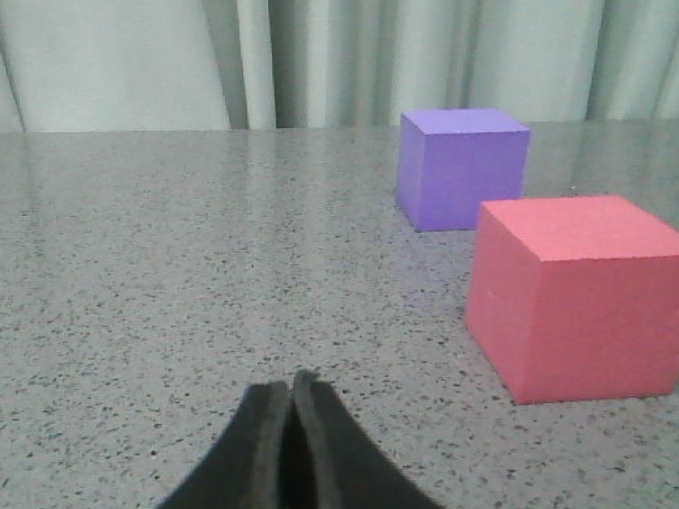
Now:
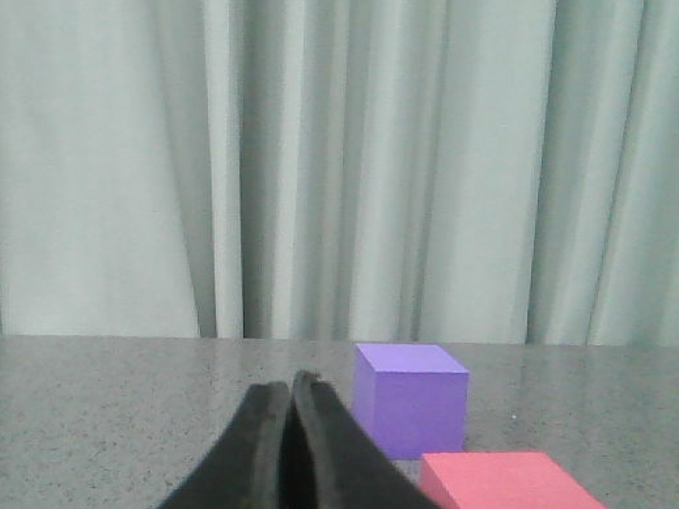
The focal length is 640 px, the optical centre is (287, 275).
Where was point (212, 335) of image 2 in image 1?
[243, 124]
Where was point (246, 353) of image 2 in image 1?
[281, 142]
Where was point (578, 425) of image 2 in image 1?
[645, 192]
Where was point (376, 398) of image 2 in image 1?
[424, 164]
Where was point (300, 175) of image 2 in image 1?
out of view
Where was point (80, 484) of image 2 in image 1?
[118, 260]
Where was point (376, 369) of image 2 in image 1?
[425, 132]
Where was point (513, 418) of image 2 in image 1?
[572, 188]
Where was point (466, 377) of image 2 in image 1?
[526, 136]
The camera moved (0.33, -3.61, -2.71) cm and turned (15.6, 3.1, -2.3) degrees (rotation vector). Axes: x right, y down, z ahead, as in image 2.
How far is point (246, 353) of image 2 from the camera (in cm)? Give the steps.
Match in image 1: (281, 142)
Lens distortion: small
Without the rotation = (281, 142) rotated by (-15.6, -3.1, 2.3) degrees = (248, 317)
Parallax in y = 317 - 353 = -36 px
Pixels from centre = 317 - 275 = 42 px
Depth = (focal length * move down - pixels from centre * move ahead) / parallax = (640 * (-3.61) - 42 * (-2.71)) / (-36) = (-2310.4 - (-113.82)) / (-36) = -2196.58 / (-36) = 61.0 cm
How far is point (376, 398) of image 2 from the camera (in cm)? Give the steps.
Match in image 1: (424, 164)
Lens distortion: small
Without the rotation = (424, 164) rotated by (-15.6, -3.1, 2.3) degrees = (388, 345)
Parallax in y = 345 - 398 = -53 px
Pixels from centre = 345 - 275 = 70 px
Depth = (focal length * move down - pixels from centre * move ahead) / parallax = (640 * (-3.61) - 70 * (-2.71)) / (-53) = (-2310.4 - (-189.7)) / (-53) = -2120.7 / (-53) = 40.0 cm
